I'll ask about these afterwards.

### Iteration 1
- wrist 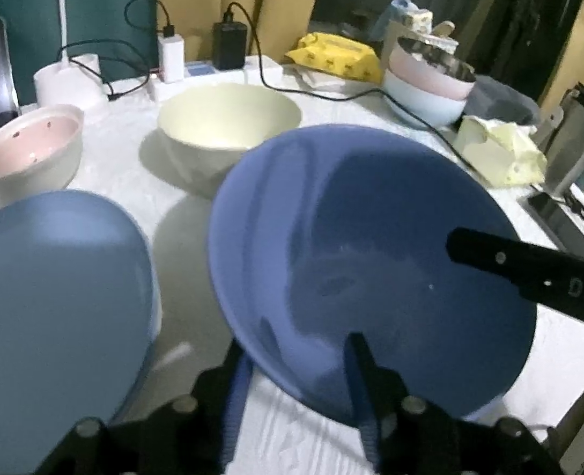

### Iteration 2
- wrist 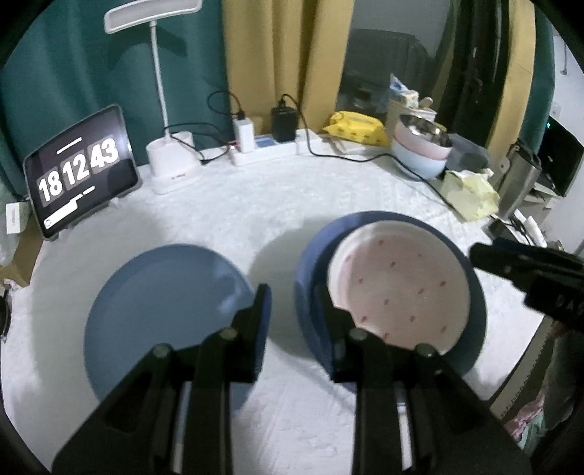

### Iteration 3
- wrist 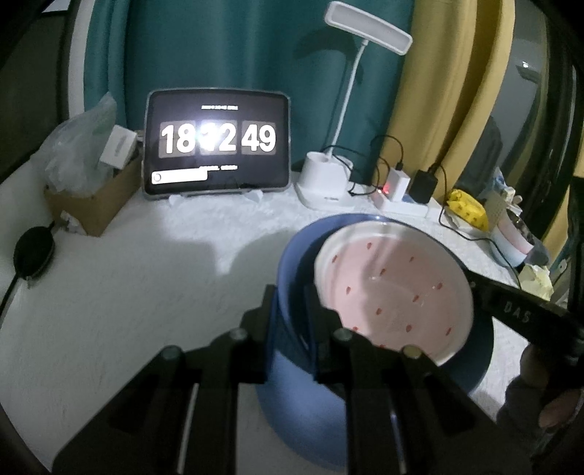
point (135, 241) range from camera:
9 inches
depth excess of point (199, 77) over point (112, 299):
5 inches
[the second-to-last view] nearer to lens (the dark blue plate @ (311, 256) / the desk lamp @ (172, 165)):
The dark blue plate
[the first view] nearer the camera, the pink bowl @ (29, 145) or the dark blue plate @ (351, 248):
The dark blue plate
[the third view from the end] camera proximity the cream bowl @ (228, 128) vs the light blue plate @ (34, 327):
The light blue plate
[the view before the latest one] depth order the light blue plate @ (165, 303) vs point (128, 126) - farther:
Point (128, 126)
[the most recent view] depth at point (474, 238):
16 inches
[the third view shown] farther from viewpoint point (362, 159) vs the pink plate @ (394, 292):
Point (362, 159)
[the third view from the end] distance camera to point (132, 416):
6 inches
